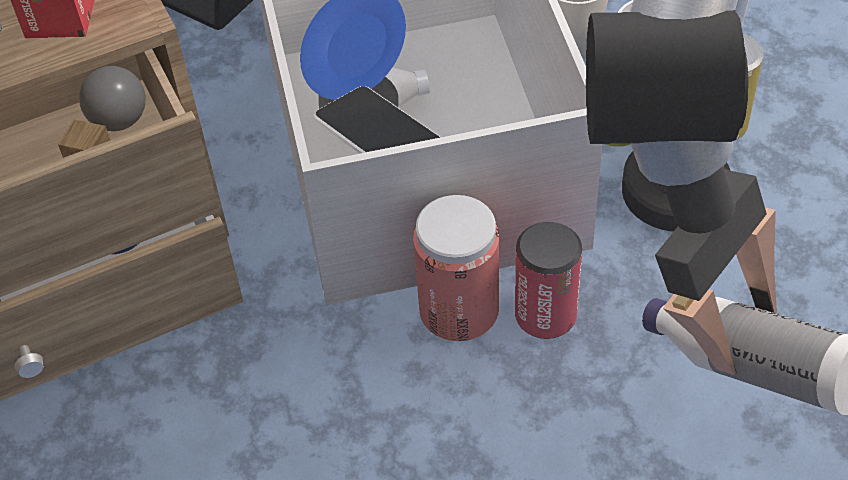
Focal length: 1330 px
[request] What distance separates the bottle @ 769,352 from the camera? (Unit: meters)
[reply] ~1.05 meters
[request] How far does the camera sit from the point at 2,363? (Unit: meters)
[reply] ~1.33 meters
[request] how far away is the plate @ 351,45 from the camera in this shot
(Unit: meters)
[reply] ~1.57 meters
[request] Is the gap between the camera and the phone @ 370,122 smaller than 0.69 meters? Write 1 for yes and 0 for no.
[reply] 0
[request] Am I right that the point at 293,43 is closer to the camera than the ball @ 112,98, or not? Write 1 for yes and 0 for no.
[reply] 0
